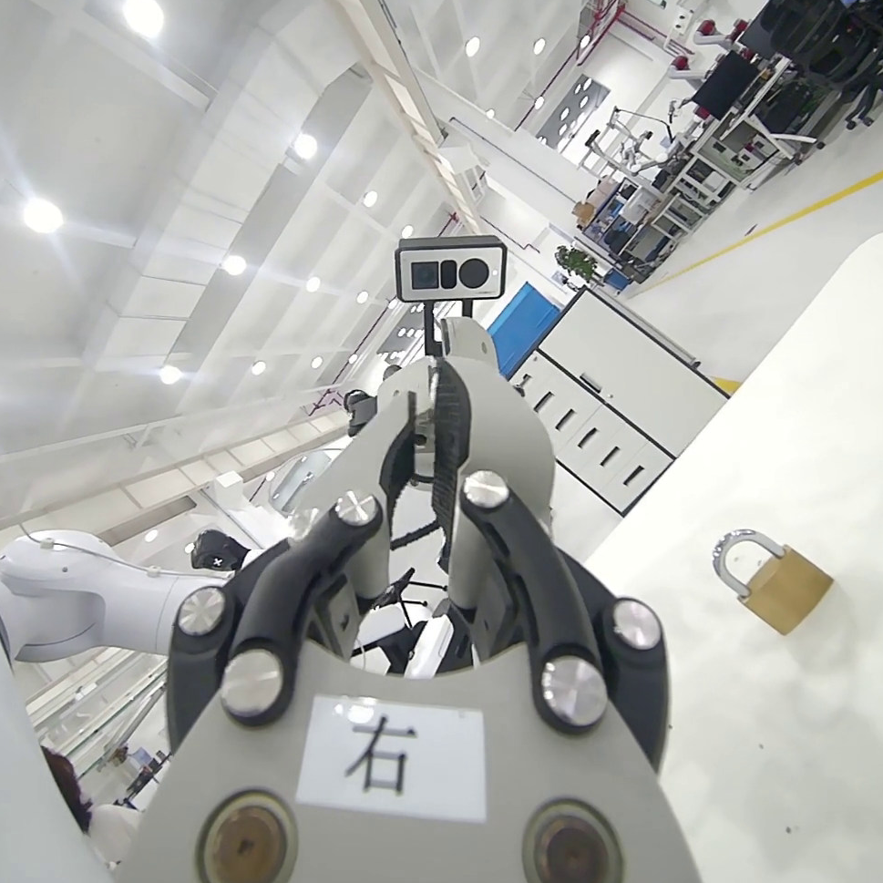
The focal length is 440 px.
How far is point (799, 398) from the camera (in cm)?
38.2
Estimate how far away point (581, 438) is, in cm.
195.4
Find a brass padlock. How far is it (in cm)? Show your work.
Location: (773, 586)
Opposite edges: (743, 604), (788, 546)
Apparent size = √((788 − 743)² + (604 − 546)²) = 73 px
Actual size ≈ 4.4 cm
Distance = focal length × actual size ÷ apparent size = 440 × 4.4 ÷ 73 = 26.5 cm
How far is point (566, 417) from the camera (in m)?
1.983
